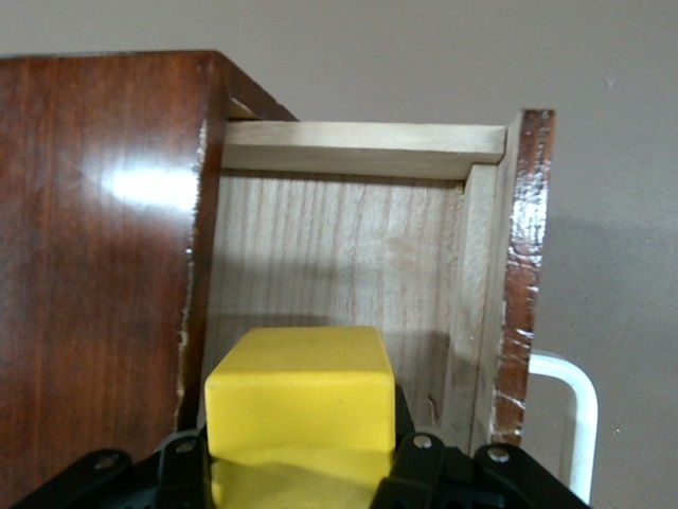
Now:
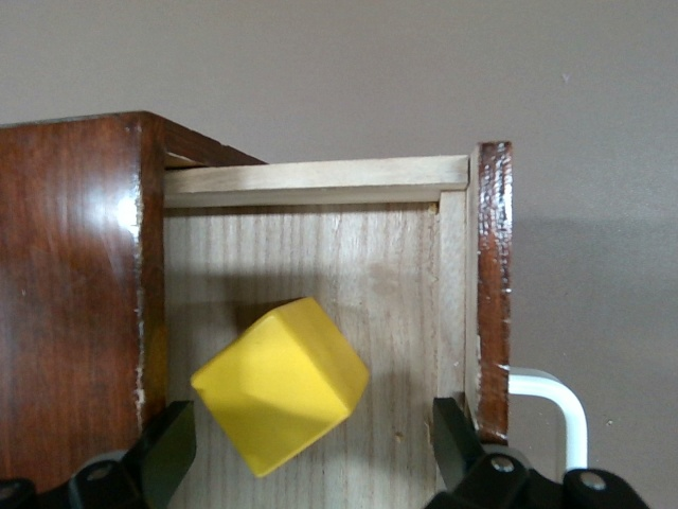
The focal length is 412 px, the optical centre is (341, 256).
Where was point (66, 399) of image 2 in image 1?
[105, 337]
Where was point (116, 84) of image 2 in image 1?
[151, 45]
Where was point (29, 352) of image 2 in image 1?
[71, 286]
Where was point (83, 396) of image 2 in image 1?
[123, 335]
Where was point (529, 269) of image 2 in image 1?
[552, 271]
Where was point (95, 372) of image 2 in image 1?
[139, 312]
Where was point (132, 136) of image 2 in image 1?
[203, 74]
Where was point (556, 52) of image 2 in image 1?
[603, 56]
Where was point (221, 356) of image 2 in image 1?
moved
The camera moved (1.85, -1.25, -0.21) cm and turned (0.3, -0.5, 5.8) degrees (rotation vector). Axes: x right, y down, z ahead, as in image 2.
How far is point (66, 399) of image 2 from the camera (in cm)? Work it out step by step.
Match in image 1: (105, 337)
Lens distortion: small
Corrected for the turn = (105, 337) rotated by (-0.3, 0.5, -5.8) degrees = (119, 362)
Parallax in x = 119 - 66 = 53 px
Pixels from centre = 119 - 341 = -222 px
Depth = (focal length * move right - pixels from centre * move ahead) / parallax = (412 * 1.85 - (-222) * (-0.21)) / 53 = (762.2 - 46.62) / 53 = 715.58 / 53 = 13.5 cm
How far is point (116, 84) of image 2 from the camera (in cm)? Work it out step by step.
Match in image 1: (151, 45)
Lens distortion: small
Corrected for the turn = (151, 45) rotated by (-0.3, 0.5, -5.8) degrees = (136, 69)
Parallax in x = 136 - 116 = 20 px
Pixels from centre = 136 - 341 = -205 px
Depth = (focal length * move right - pixels from centre * move ahead) / parallax = (412 * 1.85 - (-205) * (-0.21)) / 20 = (762.2 - 43.05) / 20 = 719.15 / 20 = 36.0 cm
